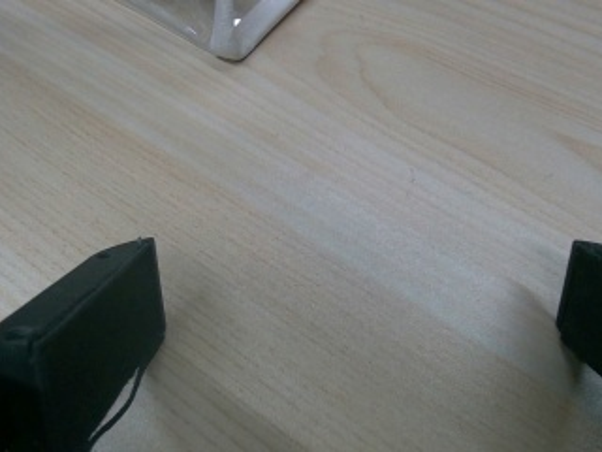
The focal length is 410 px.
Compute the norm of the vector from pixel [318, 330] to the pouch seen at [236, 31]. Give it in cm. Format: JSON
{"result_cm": 10.2}

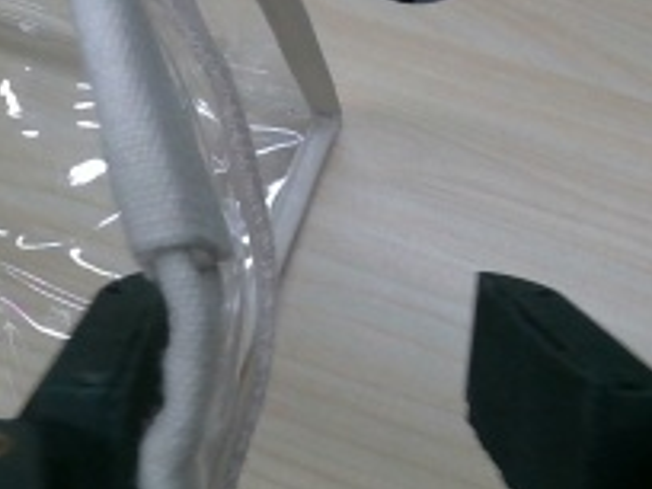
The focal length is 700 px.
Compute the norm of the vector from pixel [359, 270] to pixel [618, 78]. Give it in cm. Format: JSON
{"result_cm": 12.5}

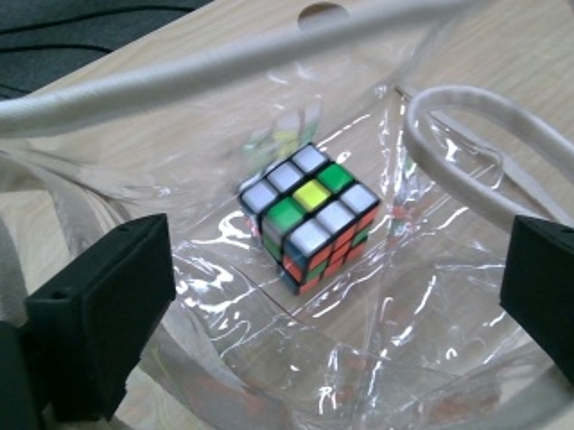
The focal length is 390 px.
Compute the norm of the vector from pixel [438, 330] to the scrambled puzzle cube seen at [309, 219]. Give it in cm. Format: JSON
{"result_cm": 11.1}

